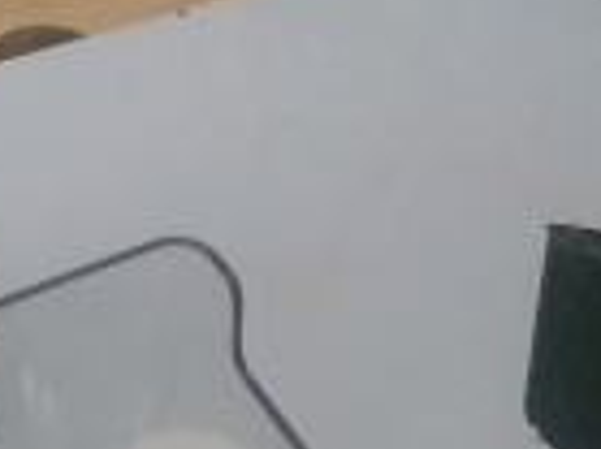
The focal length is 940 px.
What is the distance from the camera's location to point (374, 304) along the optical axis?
0.946 feet

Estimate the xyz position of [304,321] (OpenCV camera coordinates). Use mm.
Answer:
(0, 29, 278)

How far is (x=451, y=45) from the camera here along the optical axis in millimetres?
396

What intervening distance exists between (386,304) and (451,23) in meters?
0.16

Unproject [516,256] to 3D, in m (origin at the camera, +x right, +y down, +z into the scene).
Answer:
(0.068, 0.011, 0.317)

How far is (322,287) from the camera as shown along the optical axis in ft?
0.95

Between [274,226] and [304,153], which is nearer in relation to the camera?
[274,226]

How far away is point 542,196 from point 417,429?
0.12m

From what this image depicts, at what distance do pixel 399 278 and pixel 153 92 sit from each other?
112 millimetres

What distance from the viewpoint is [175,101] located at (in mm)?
337

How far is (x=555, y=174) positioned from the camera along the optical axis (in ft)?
1.15

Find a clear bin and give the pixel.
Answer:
(261, 407)

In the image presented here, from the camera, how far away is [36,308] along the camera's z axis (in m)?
0.14

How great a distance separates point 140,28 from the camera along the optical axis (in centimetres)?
36.5

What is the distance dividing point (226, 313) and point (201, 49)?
0.23 meters

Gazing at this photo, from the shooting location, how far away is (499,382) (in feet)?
0.91
